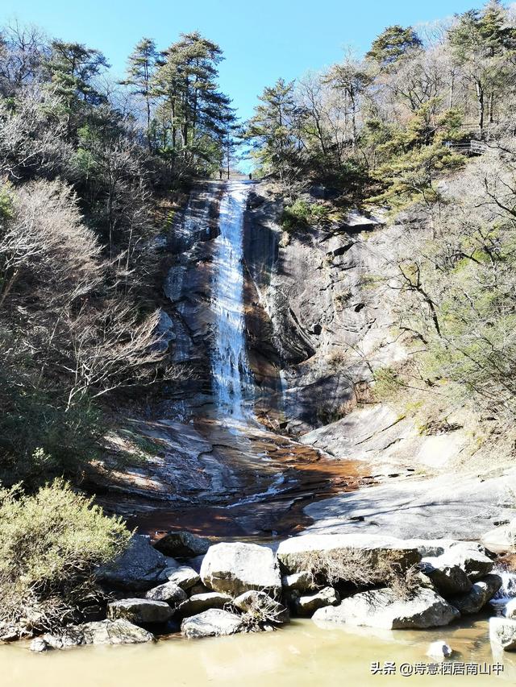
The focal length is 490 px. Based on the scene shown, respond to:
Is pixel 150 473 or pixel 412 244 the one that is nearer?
pixel 150 473

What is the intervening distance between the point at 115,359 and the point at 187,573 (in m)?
7.67

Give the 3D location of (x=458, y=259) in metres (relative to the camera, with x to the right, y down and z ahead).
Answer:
(7.71, -3.23, 18.89)

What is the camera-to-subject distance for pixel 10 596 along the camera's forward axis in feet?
18.4

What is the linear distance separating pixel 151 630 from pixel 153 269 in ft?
68.9

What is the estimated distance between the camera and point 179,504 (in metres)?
12.8

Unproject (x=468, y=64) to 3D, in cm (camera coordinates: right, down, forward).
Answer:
(1465, -1946, 3425)

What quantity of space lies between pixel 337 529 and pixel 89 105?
30942 millimetres

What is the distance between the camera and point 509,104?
32344 mm

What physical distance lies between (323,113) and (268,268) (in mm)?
17626

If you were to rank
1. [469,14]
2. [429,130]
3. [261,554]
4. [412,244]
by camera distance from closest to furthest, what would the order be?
1. [261,554]
2. [412,244]
3. [429,130]
4. [469,14]

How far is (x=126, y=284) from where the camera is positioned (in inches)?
931

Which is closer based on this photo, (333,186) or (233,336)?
(233,336)

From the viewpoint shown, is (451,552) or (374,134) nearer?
(451,552)

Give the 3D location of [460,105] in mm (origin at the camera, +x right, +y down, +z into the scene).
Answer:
(15928, -18683, 38562)

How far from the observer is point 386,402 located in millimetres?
19203

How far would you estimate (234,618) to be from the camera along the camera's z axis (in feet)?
19.8

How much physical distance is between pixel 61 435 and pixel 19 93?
25.0m

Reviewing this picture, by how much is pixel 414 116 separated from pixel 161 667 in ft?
125

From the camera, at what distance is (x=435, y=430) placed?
1633 cm

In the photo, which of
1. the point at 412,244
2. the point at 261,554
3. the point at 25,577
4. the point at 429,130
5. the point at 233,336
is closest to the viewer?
the point at 25,577

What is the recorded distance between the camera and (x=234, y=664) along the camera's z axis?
5.05 metres

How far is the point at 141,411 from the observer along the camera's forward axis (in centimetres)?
2173
